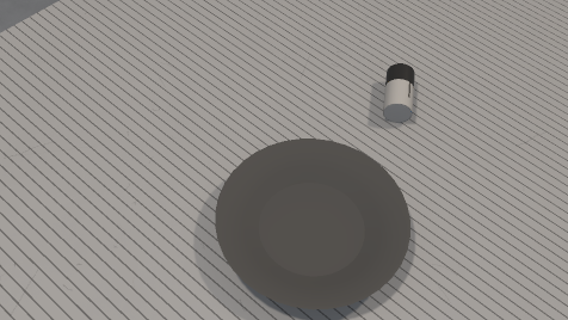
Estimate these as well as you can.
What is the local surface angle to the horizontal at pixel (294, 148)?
29 degrees
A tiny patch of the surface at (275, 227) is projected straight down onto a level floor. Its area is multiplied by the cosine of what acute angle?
0 degrees
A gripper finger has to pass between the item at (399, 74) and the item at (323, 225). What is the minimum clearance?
0.057 m
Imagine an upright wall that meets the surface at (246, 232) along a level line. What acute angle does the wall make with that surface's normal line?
29 degrees
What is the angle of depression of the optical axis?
54 degrees
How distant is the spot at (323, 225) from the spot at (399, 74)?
0.162 m
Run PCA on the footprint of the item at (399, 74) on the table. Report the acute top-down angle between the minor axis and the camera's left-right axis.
6 degrees
